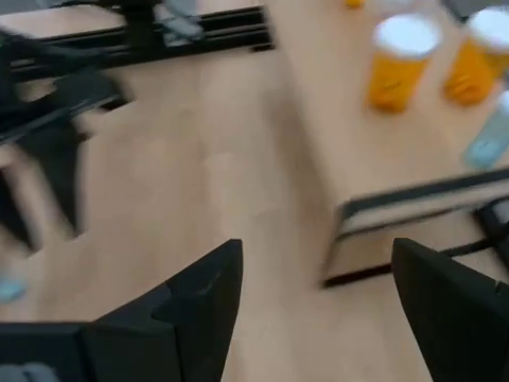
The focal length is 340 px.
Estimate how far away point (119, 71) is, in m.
0.53
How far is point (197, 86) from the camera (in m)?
0.51
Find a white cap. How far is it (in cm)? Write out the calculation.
Position in the image: (407, 35)
Edges: (373, 36), (440, 36)
Size in the image = 440 - 373 = 67 px
Actual size ~ 4.8 cm
Distance = focal length * actual size / size in the image = 340 * 4.8 / 67 = 24.4 cm
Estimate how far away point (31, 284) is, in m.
0.37
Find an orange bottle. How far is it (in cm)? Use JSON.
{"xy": [502, 28], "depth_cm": 25.0}
